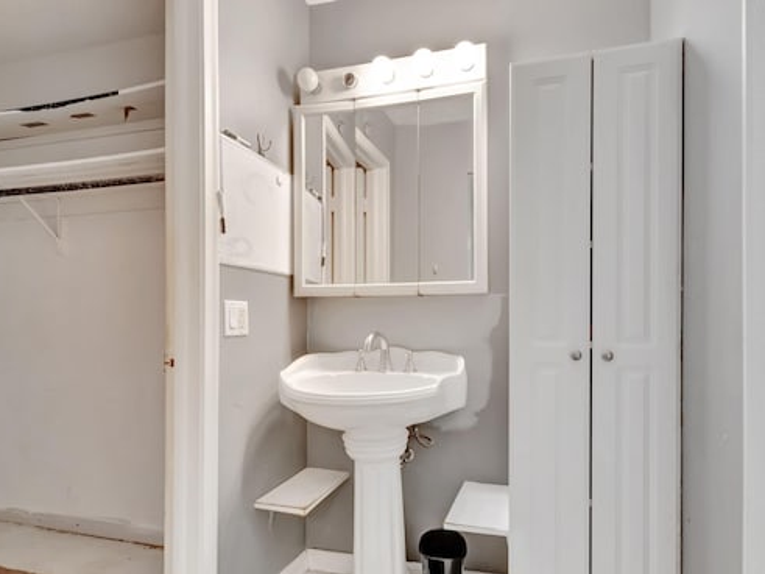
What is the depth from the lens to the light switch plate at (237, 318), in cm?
145.3
